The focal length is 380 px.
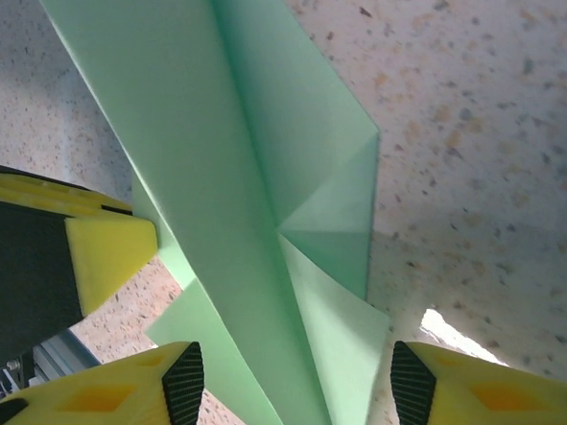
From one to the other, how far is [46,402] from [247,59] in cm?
11.5

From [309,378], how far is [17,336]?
0.098 metres

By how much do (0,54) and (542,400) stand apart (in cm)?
36.8

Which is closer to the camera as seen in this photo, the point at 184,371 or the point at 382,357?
the point at 184,371

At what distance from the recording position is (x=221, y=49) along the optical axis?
134 millimetres

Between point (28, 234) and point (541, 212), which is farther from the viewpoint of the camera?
point (28, 234)

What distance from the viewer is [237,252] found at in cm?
11.2

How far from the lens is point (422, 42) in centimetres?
9.6

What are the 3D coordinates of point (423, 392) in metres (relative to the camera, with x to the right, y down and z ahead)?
(0.027, 0.035, 0.071)

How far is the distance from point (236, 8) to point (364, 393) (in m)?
0.140

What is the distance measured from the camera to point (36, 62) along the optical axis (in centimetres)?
24.6

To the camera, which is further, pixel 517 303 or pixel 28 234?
pixel 28 234

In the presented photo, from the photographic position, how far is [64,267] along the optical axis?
12.3 cm

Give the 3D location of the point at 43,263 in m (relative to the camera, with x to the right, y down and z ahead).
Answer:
(-0.077, 0.016, 0.120)

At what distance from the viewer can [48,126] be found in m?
0.251

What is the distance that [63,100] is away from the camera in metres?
0.231

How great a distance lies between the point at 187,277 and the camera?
17.4 centimetres
